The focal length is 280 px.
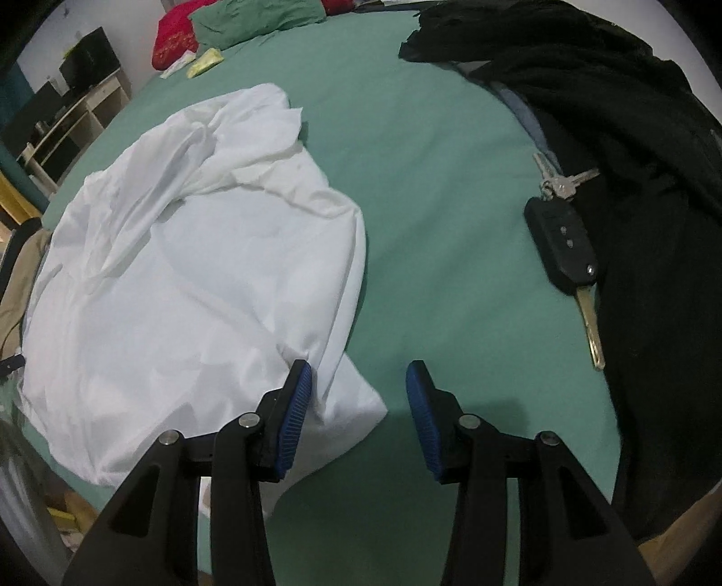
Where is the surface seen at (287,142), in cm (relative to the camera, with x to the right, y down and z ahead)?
(-5.6, -11.9, 18.4)

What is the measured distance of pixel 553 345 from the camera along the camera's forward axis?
112mm

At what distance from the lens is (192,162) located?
0.200 m

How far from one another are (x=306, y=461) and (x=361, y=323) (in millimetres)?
70

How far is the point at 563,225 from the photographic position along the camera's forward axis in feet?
0.420

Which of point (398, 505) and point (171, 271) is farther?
point (171, 271)

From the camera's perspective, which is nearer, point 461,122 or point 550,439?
point 550,439

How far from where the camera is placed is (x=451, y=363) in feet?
0.386

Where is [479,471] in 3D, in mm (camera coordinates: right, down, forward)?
(30, 43, 55)

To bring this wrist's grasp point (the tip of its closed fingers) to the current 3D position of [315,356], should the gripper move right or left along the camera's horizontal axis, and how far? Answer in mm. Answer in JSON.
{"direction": "left", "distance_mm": 21}

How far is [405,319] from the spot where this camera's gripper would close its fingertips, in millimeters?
33

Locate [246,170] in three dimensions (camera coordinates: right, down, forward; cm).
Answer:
(-8.4, -9.4, 17.9)

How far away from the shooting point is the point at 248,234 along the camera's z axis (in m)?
0.156

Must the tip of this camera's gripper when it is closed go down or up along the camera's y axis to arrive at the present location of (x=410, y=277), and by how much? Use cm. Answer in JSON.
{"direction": "up", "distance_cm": 4.7}

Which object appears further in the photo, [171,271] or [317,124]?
[317,124]

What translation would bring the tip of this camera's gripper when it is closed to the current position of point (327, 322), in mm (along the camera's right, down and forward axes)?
(-16, -25, -1)

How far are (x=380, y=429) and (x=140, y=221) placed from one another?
0.243 metres

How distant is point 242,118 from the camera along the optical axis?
0.226 meters

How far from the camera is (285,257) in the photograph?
0.477 ft

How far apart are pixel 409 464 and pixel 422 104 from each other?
270 mm

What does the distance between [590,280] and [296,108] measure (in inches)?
10.59

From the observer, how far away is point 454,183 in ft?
0.511

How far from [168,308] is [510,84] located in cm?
36.8

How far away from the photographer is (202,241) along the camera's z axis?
0.157m

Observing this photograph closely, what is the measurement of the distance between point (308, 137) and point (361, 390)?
196mm

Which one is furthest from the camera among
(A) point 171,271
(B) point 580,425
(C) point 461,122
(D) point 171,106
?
(D) point 171,106

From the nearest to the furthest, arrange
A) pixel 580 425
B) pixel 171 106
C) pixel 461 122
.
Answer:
pixel 580 425, pixel 461 122, pixel 171 106
